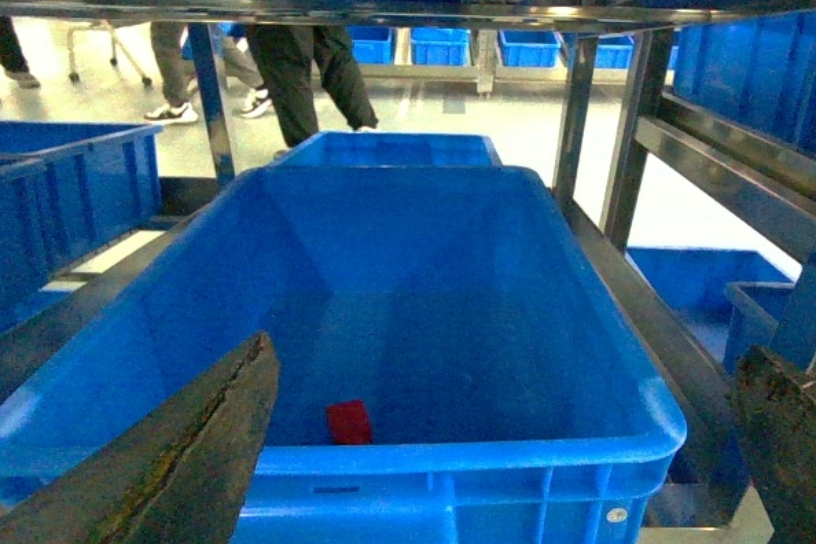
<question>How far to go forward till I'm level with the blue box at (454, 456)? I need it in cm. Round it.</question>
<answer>Along the tool axis, the blue box at (454, 456) sits beyond the tool tip by 8 centimetres.</answer>
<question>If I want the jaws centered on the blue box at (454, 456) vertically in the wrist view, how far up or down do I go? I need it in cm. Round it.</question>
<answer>In tool coordinates, the vertical delta from the gripper's pointing axis to the blue box at (454, 456) is 13 centimetres down.</answer>
